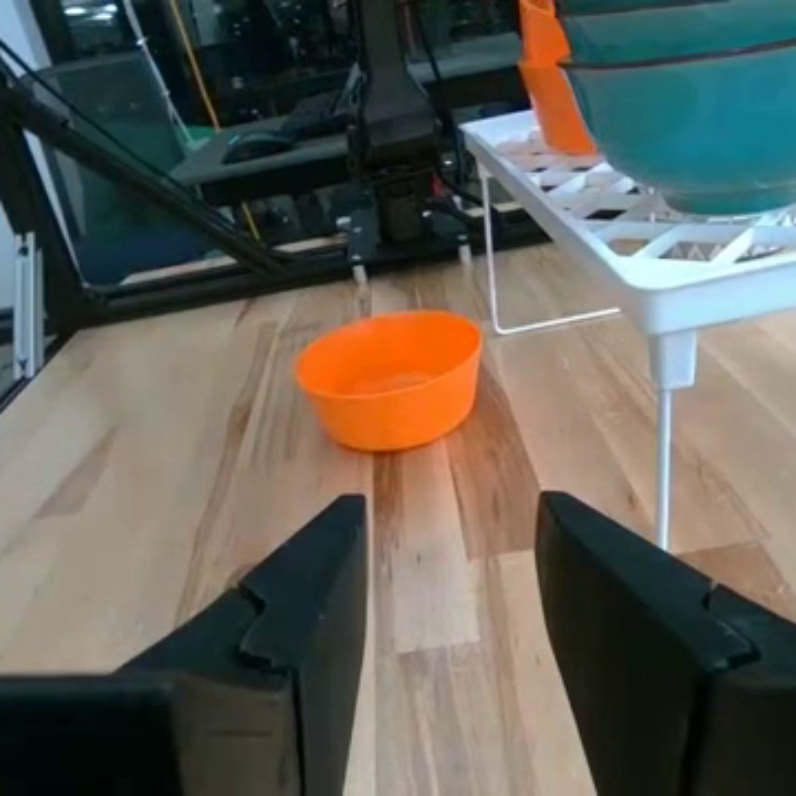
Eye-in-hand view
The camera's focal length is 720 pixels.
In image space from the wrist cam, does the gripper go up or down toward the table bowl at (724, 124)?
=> Up, in the image.
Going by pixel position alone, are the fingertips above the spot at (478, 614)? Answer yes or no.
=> Yes.
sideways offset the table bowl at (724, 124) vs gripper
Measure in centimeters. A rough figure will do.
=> 9 cm right.
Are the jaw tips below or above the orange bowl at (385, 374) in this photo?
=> In the photo, the jaw tips are below the orange bowl at (385, 374).
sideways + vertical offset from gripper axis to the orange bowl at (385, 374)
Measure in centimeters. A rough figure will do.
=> The gripper should go 1 cm left and 11 cm down.
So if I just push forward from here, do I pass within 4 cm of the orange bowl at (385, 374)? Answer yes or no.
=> No
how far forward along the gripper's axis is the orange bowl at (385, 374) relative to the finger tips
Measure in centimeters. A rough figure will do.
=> 38 cm from the fingertips.
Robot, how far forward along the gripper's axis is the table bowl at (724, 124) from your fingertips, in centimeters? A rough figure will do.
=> It's 12 cm.
